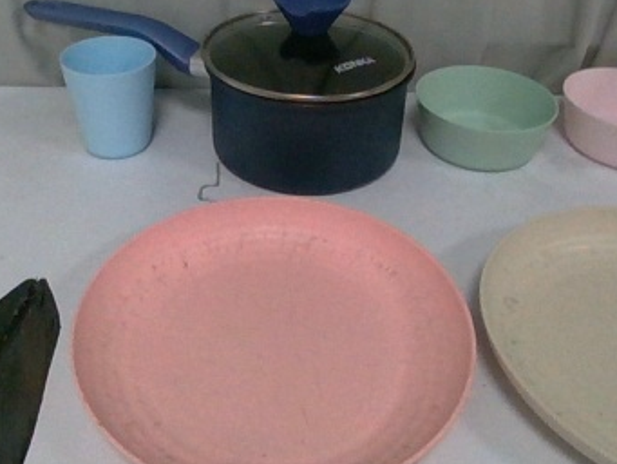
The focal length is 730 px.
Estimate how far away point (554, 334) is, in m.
0.430
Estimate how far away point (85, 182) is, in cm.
57.9
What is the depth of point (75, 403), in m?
0.397
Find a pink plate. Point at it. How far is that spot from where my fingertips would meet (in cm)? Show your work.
Where the fingertips would meet: pixel (332, 286), depth ≈ 10.2 cm
Pink plate: pixel (275, 350), depth ≈ 43.2 cm
Ahead = object depth - fingertip depth = 43.2 - 10.2 = 33.0 cm
Right of the fingertips ≈ -0.5 cm
Down from the fingertips ≈ 10.8 cm
Straight-line distance = √(ahead² + right² + down²) = √(33.0² + (-0.5)² + 10.8²) = 34.7 cm
